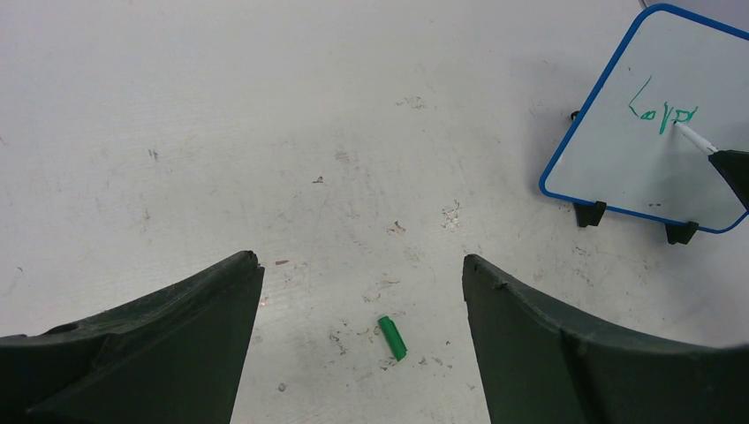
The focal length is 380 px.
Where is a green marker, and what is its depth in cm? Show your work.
Pixel: (386, 322)
Edges: (382, 317), (403, 358)
Apparent span = √((403 - 382)² + (358 - 317)²) = 46 px
True span ≈ 4.3 cm
Distance = focal length · true span / apparent span = 380 · 4.3 / 46 = 35.5 cm
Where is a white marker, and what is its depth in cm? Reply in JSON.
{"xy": [703, 145], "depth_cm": 40.9}
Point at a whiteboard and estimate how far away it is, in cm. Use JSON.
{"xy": [628, 163], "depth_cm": 43.4}
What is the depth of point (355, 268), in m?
0.38
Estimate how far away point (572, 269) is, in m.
0.46
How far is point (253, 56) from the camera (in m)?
0.41
